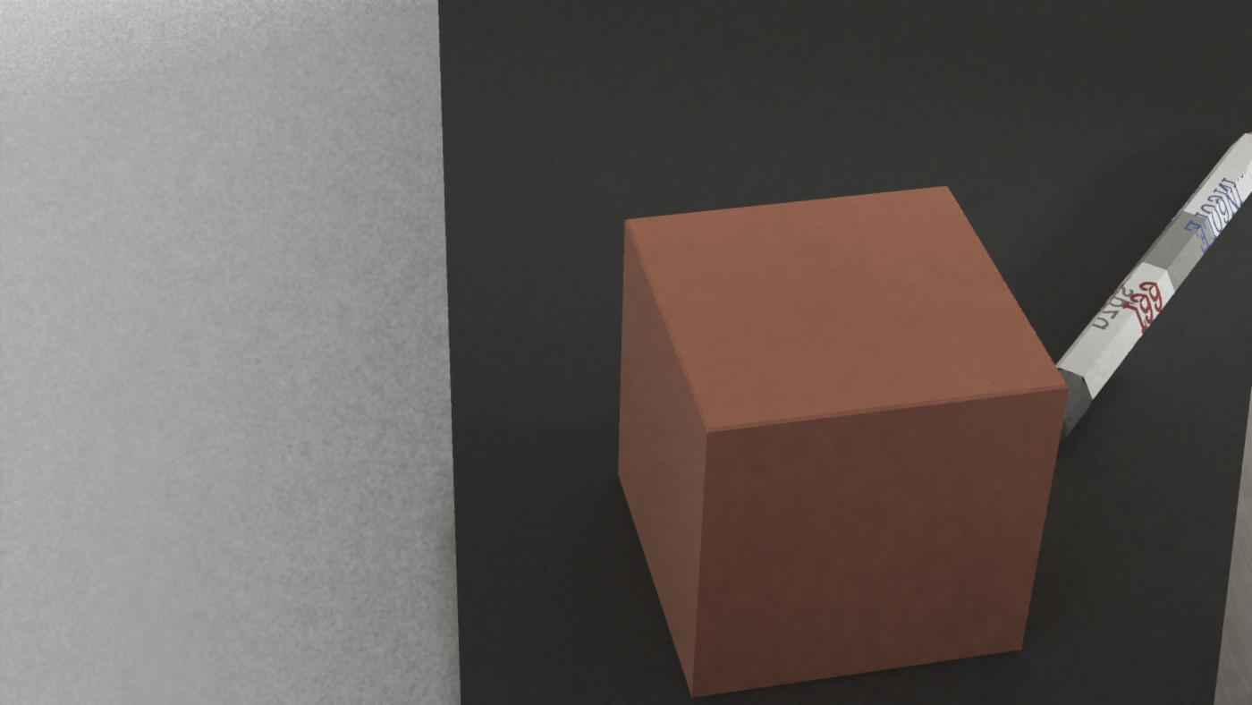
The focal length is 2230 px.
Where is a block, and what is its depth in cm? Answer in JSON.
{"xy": [832, 437], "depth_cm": 31.4}
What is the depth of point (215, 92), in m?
0.196
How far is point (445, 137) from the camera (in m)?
0.467
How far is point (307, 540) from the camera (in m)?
0.235
